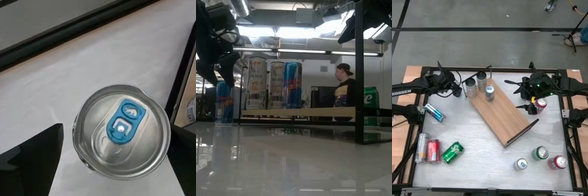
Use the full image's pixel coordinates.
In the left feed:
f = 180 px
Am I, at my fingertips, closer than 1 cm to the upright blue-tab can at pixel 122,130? no
